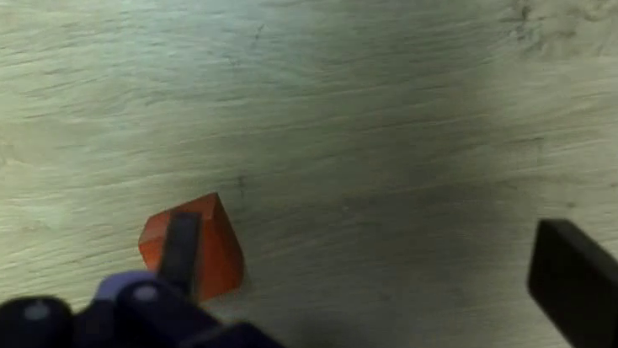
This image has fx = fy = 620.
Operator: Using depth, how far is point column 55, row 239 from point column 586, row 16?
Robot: 0.290m
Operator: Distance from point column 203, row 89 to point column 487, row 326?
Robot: 0.203m
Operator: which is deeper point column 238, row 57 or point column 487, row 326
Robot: point column 487, row 326
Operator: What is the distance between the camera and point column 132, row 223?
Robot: 0.321m
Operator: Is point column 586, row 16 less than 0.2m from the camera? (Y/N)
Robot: N
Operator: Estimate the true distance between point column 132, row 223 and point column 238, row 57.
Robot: 0.104m
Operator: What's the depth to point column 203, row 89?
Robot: 0.307m
